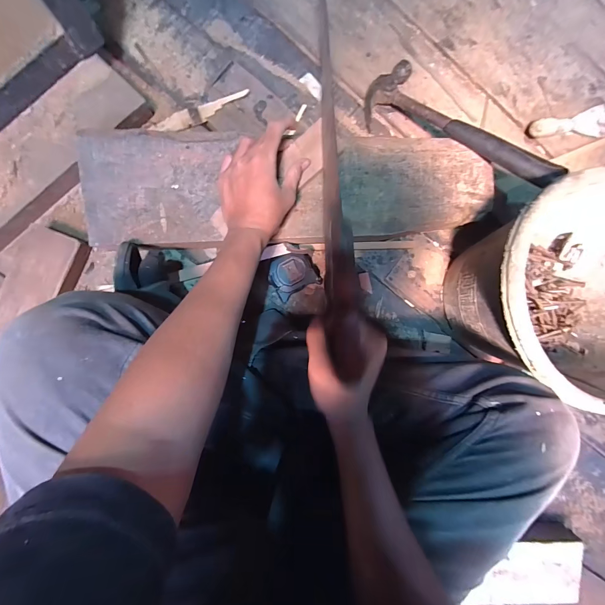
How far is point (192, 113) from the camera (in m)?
0.461
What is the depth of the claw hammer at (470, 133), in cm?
45.4
